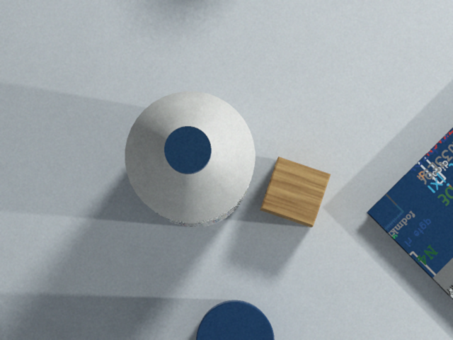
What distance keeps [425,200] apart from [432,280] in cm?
6.5

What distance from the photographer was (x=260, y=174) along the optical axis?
154.9 cm

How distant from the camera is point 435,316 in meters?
1.544

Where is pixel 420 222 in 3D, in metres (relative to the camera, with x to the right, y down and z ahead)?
(0.152, 0.041, 1.533)

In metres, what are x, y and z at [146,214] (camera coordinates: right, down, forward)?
(-0.063, 0.035, 1.548)

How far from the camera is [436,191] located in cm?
153.4

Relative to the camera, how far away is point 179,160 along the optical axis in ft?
4.062

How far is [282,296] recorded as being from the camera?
1545mm

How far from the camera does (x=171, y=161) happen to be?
4.062 feet

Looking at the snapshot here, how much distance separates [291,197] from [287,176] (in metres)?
0.017

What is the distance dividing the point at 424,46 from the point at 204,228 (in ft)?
0.744

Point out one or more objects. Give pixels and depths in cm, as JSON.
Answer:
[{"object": "bottle", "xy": [190, 158], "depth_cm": 123.8}]

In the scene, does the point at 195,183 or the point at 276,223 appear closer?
the point at 195,183

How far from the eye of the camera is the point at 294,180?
4.942ft

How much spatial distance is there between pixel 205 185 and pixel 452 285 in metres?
0.326

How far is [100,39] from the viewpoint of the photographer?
1.554 meters

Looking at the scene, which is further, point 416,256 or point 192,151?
point 416,256
